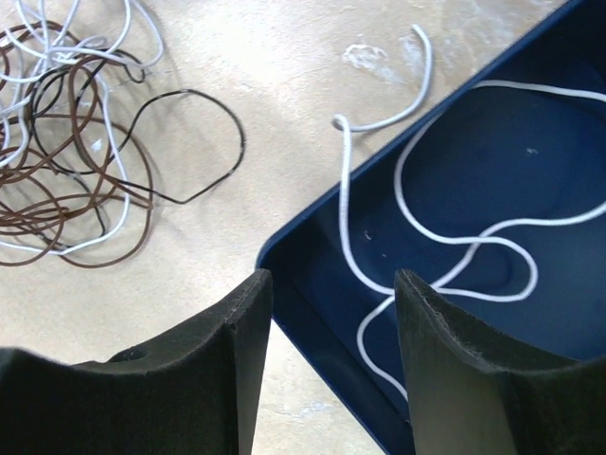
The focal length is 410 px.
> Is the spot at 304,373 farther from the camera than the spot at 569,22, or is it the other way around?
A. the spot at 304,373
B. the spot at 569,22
A.
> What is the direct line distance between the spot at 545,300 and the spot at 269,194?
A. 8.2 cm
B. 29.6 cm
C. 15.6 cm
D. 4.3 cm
C.
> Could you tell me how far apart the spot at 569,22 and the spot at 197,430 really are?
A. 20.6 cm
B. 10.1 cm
A.
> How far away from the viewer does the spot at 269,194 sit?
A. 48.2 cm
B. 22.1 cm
B.
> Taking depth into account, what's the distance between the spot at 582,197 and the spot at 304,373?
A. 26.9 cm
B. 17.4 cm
B.
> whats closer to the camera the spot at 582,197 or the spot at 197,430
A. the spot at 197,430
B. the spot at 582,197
A.
